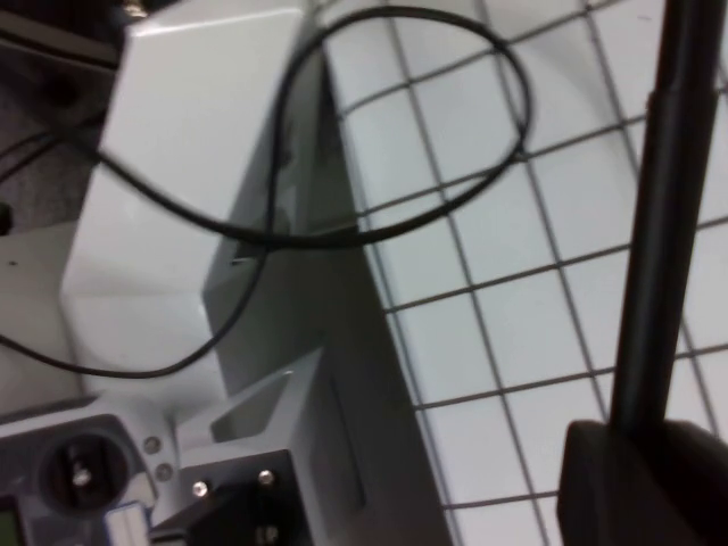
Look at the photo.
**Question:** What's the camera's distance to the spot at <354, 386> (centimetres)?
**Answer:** 60.5 centimetres

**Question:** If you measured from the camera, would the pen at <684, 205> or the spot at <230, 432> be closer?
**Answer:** the pen at <684, 205>

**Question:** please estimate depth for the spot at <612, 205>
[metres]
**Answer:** 0.303 metres

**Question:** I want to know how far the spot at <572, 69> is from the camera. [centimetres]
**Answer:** 30.4 centimetres

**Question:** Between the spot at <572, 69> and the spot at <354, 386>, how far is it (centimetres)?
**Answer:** 36.5 centimetres

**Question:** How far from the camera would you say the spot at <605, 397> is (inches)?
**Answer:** 12.2 inches

